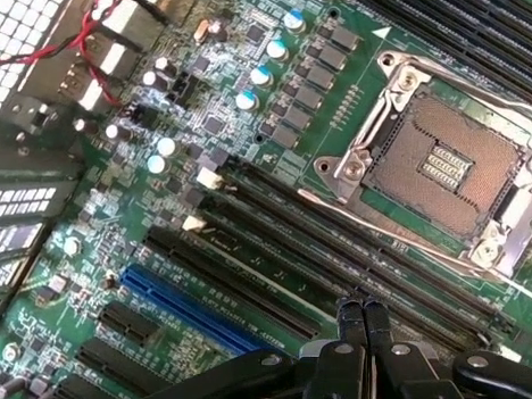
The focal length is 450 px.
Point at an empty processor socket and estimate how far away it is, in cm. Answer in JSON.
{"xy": [443, 166], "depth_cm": 20.2}
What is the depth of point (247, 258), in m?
0.204
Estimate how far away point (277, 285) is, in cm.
20.6
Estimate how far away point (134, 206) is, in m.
0.209
